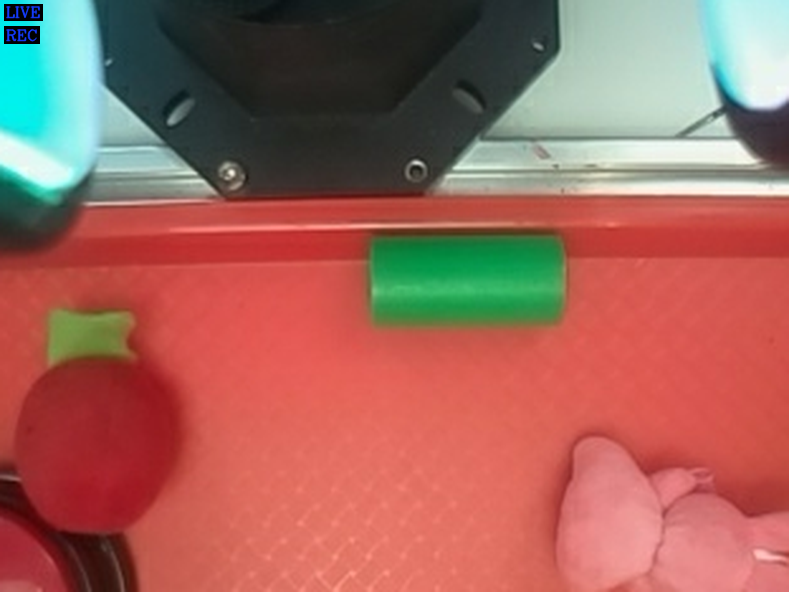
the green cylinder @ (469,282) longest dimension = 6.1 centimeters
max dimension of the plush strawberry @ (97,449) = 6.8 centimeters
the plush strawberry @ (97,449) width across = 4.7 centimeters
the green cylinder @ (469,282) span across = 2.8 centimeters
